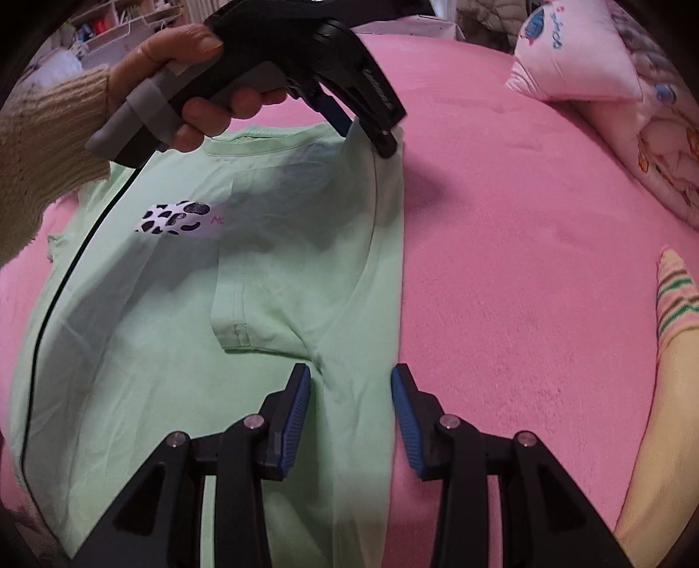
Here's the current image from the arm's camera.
The pink bed @ x=503, y=262 sits 159 mm from the camera.
The nearer to the camera, of the spot at pixel x=528, y=409 and the spot at pixel x=380, y=255, is the spot at pixel x=528, y=409.
Looking through the camera, the spot at pixel x=452, y=451 is about 63 mm away.
Of the spot at pixel x=379, y=514 and the spot at pixel x=509, y=354, the one with the larger depth is the spot at pixel x=509, y=354.
From the camera's viewpoint, the closer of the spot at pixel x=578, y=279 and the spot at pixel x=396, y=410 is the spot at pixel x=396, y=410.
A straight line from the spot at pixel x=380, y=255 to the pink bed @ x=503, y=262 would be 85 mm long.
The 3D distance between the spot at pixel x=528, y=409 and the spot at pixel x=509, y=354 comes to 34 mm.
